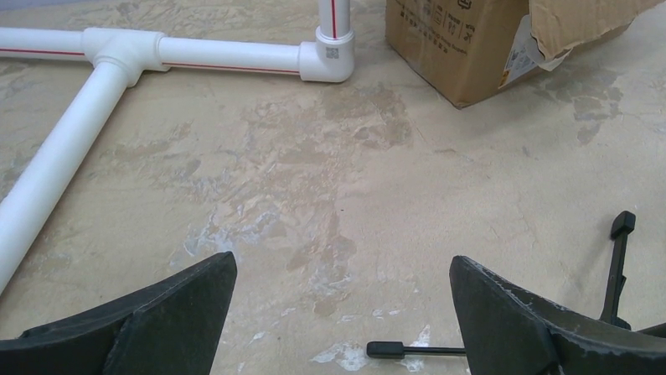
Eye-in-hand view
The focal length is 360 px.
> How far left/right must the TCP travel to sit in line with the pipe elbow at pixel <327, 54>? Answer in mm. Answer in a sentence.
The horizontal offset in the image from the tool tip to the pipe elbow at pixel <327, 54> is 21 mm to the left.
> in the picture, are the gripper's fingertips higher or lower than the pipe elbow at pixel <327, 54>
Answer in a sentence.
In the picture, the gripper's fingertips appear lower than the pipe elbow at pixel <327, 54>.
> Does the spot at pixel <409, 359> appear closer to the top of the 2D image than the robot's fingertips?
No.
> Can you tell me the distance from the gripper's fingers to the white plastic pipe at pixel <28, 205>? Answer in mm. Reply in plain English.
Straight-line range from the fingertips to the white plastic pipe at pixel <28, 205>: 231 mm.
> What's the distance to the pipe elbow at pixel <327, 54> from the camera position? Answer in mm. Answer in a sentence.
Looking through the camera, the pipe elbow at pixel <327, 54> is about 308 mm away.
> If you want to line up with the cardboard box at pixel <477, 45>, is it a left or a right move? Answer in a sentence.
To bring the tool in line with the cardboard box, nudge it right.
